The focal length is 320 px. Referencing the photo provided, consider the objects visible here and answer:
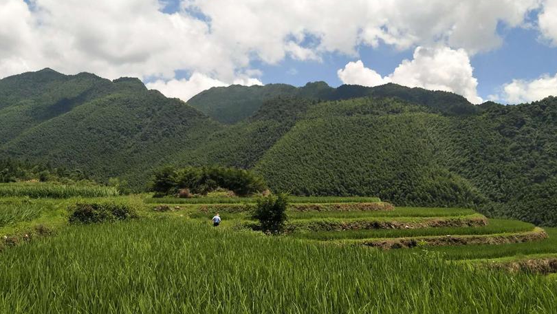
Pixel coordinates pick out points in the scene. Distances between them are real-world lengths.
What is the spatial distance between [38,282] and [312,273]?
4620 mm

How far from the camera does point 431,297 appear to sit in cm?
490

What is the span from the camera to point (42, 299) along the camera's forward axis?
412 centimetres

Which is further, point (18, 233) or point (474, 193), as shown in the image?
point (474, 193)

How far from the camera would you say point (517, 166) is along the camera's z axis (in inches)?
3029

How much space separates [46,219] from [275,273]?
51.9 feet

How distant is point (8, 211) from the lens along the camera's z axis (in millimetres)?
14328

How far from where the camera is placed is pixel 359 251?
8.31 m

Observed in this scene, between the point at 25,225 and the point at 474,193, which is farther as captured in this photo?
the point at 474,193

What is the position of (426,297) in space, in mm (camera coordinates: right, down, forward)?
(1904, 1803, 4200)

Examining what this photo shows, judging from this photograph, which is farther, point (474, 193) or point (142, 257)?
point (474, 193)

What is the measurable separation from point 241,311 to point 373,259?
15.3 ft

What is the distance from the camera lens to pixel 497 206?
69.0 metres

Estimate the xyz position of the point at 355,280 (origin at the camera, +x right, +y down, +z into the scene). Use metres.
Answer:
(1.26, 2.03, 5.33)

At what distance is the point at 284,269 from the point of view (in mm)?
6031

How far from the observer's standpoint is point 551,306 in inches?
157

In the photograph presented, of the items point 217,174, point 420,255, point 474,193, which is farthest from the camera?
point 474,193

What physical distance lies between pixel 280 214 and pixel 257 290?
1549cm

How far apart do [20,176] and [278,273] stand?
2568 inches

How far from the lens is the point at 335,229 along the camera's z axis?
2202cm

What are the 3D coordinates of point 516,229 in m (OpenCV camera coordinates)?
(17.42, 5.32, 24.02)

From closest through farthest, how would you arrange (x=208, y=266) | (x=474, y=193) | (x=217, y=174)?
(x=208, y=266), (x=217, y=174), (x=474, y=193)

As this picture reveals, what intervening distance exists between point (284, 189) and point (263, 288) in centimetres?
7552
